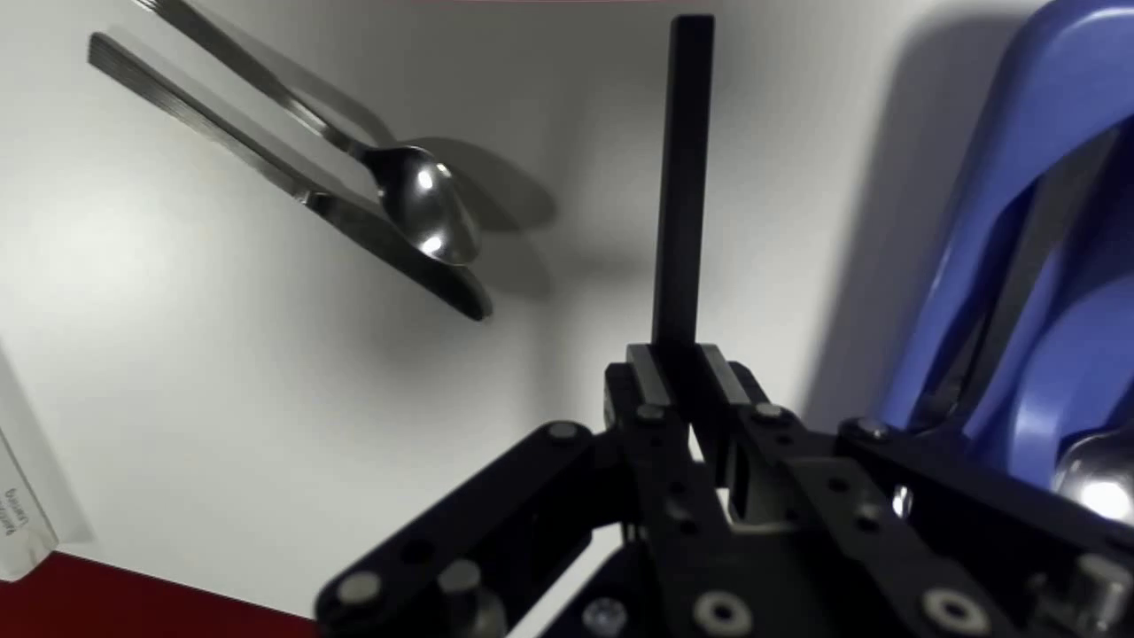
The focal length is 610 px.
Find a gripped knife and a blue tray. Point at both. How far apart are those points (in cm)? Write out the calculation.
Gripped knife: pixel (684, 182), depth ≈ 15.8 cm
Blue tray: pixel (1033, 120), depth ≈ 17.2 cm
Difference in the image plane ≈ 10.4 cm
Depth difference = 17.2 − 15.8 = 1.4 cm
Total distance = √(difference in the image plane² + depth difference²) = √(10.4² + 1.4²) = 10.5 cm
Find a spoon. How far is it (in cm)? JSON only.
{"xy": [424, 204], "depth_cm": 25.7}
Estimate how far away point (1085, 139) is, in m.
0.172
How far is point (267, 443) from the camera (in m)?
0.383
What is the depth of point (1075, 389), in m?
0.246
